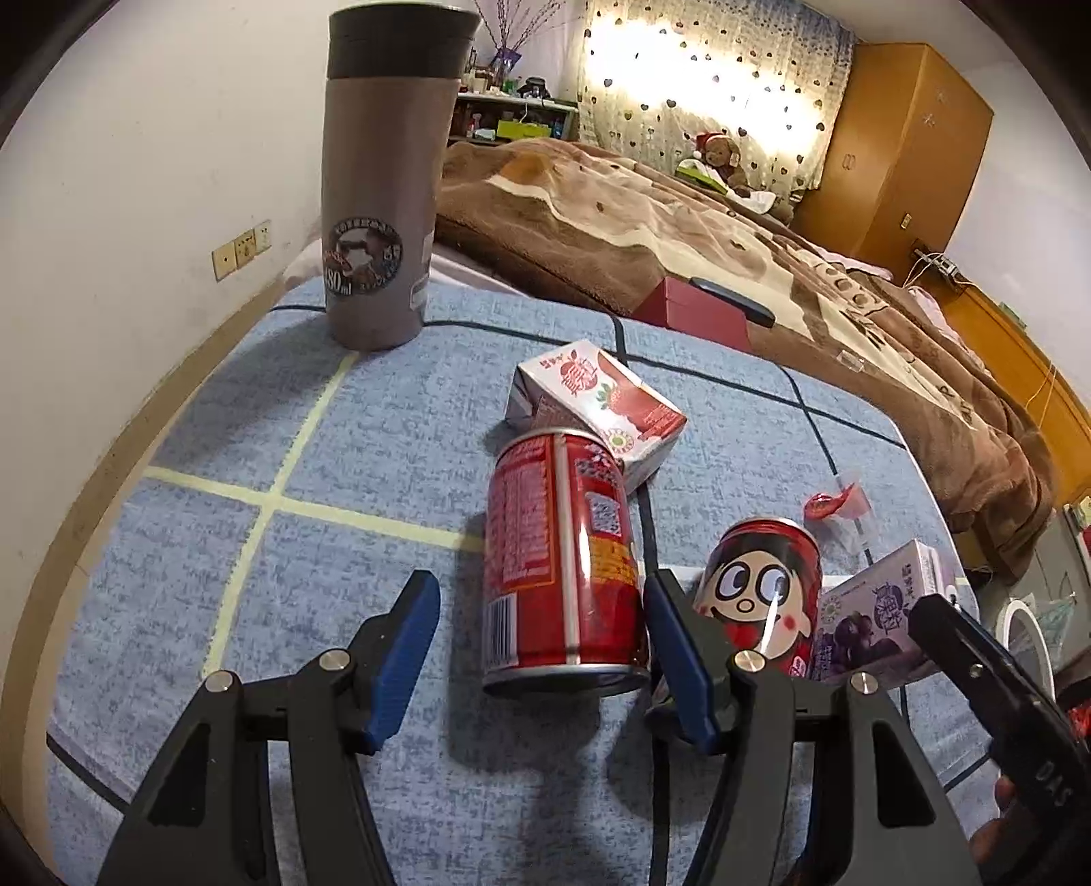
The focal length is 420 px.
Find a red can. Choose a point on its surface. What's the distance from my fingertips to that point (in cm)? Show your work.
Where the fingertips would meet: at (538, 579), depth ≈ 13.1 cm
Red can: at (563, 559), depth ≈ 11.2 cm
Forward = object depth - fingertip depth = 11.2 - 13.1 = -1.9 cm
Right of the fingertips ≈ 0.7 cm
Down from the fingertips ≈ -1.1 cm
Distance = √(forward² + right² + down²) = √((-1.9)² + 0.7² + (-1.1)²) = 2.3 cm
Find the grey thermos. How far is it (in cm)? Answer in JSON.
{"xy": [384, 176], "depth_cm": 15.2}
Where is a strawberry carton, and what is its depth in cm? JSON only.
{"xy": [600, 402], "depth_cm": 18.4}
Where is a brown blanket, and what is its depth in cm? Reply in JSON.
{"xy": [716, 227], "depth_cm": 79.0}
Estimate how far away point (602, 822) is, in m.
0.101
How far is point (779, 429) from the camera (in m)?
0.258
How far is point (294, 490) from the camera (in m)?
0.159
